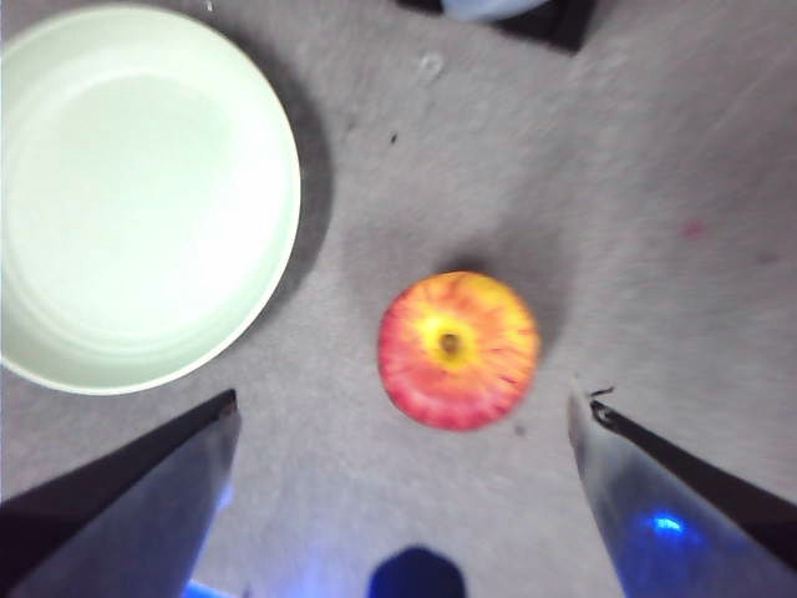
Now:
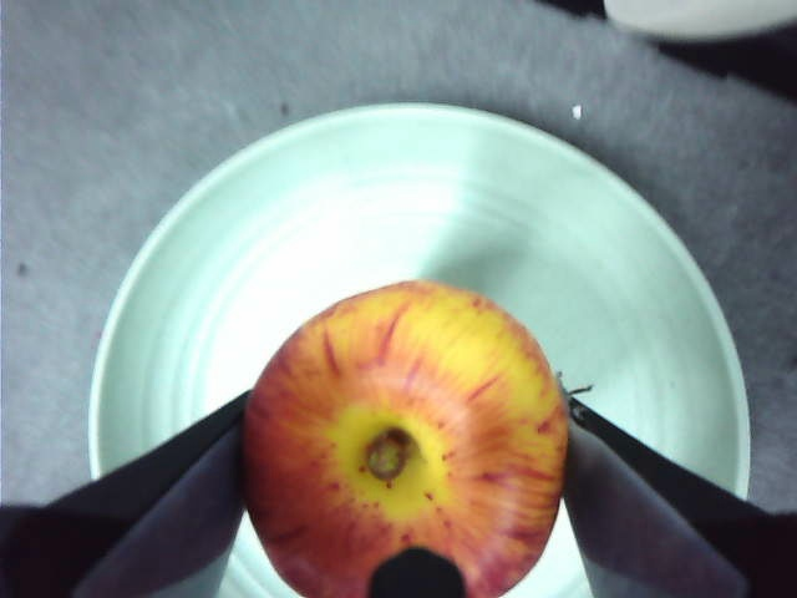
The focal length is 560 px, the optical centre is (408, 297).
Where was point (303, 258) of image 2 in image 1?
[59, 124]
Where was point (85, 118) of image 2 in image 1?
out of view
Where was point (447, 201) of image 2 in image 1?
[141, 70]
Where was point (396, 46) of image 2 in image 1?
out of view
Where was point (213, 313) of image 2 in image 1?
[6, 167]
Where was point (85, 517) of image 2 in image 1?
on the gripper
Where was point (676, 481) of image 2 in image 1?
on the gripper
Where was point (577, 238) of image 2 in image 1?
[213, 74]
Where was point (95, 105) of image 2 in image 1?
out of view
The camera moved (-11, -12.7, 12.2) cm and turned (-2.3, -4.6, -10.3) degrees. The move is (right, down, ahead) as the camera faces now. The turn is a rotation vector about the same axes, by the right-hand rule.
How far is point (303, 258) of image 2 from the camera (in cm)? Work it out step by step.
In image 1: (59, 124)
Lens distortion: small
With the camera's turn undone = (59, 124) rotated by (2.3, 4.6, 10.3) degrees = (150, 53)
Disparity in y = 53 - 258 = -205 px
Pixels from centre = 53 - 297 = -244 px
Depth = (focal length * move down - pixels from centre * move ahead) / disparity = (560 * (-12.7) - (-244) * 12.2) / (-205) = (-7112 - (-2976.8)) / (-205) = -4135.2 / (-205) = 20.2 cm
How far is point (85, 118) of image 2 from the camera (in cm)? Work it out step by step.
In image 1: out of view, so can't triangulate
Depth by eye ≈ 22.5 cm
